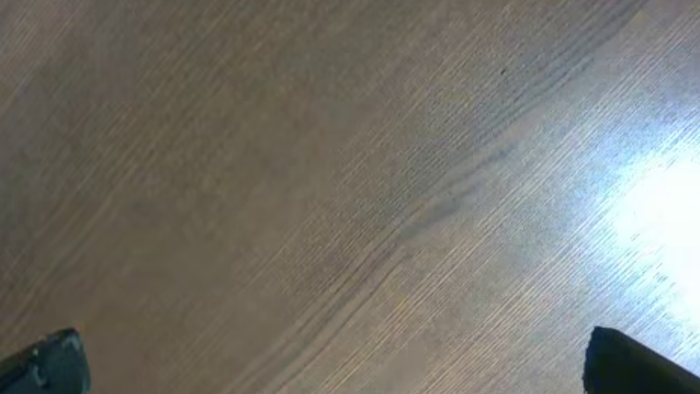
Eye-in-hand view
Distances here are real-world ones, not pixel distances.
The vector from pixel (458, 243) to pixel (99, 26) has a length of 11 inches.
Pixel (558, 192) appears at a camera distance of 13 inches.
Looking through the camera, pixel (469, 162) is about 13 inches away.
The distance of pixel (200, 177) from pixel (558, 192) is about 9 inches.
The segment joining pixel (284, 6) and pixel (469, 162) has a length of 6 inches.
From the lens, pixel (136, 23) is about 12 inches away.
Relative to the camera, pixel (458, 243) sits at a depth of 13 inches.
